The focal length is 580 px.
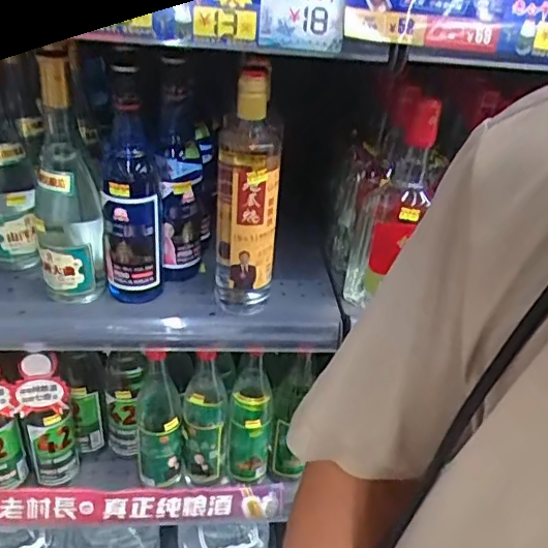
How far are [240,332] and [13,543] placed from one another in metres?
0.50

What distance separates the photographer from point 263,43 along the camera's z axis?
48.8cm

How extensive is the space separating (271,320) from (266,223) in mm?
125

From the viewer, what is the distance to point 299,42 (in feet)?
1.61

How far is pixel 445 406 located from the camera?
0.953 ft

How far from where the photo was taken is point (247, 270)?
2.103 ft

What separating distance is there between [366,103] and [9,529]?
31.57 inches

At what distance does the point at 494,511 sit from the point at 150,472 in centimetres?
68.3

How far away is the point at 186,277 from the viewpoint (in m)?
0.73

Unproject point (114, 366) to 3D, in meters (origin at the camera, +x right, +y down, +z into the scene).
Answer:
(-0.235, 0.136, 0.849)

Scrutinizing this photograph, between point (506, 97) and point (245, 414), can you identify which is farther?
point (245, 414)

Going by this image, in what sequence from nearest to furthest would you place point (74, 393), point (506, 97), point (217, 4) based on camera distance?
point (217, 4), point (506, 97), point (74, 393)

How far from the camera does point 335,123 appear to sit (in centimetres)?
77.0

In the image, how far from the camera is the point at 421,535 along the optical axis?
10.59 inches

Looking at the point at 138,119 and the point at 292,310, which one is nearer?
the point at 138,119

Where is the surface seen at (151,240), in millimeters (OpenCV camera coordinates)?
(-137, -38, 647)

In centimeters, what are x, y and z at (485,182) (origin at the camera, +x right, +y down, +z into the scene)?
(8.5, -3.7, 23.2)

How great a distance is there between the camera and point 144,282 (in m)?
0.67

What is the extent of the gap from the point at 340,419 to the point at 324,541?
4.30 inches

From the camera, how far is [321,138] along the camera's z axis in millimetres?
753

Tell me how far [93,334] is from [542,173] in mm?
544

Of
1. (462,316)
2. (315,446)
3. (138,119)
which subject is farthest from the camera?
(138,119)

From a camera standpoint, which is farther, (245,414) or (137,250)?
(245,414)
